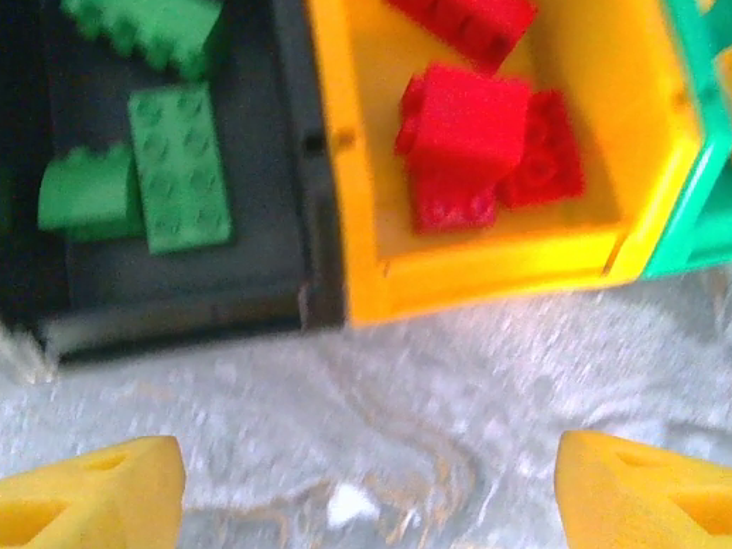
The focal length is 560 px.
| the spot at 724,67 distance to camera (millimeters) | 251 |
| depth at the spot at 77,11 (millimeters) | 215 |
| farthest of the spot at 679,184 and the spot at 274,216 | spot at 274,216 |
